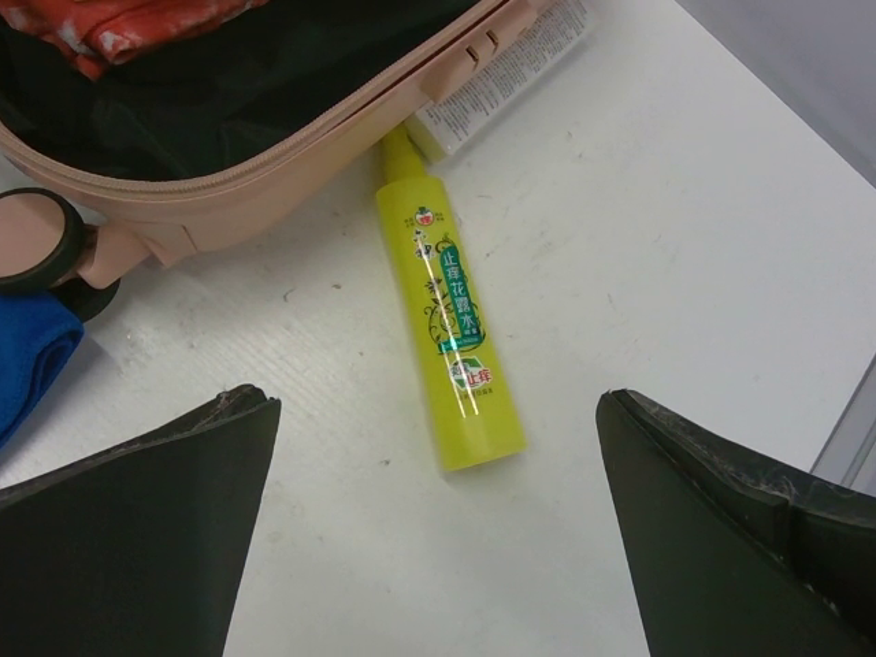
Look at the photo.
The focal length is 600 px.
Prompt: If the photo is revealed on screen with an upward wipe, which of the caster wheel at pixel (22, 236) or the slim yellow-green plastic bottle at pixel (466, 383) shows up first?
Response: the slim yellow-green plastic bottle

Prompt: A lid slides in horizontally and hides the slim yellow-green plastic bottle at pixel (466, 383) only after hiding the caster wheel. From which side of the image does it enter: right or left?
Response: left

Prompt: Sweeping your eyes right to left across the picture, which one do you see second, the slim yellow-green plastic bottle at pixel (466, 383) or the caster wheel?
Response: the caster wheel

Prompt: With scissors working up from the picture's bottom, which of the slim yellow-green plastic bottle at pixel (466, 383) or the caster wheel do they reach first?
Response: the slim yellow-green plastic bottle

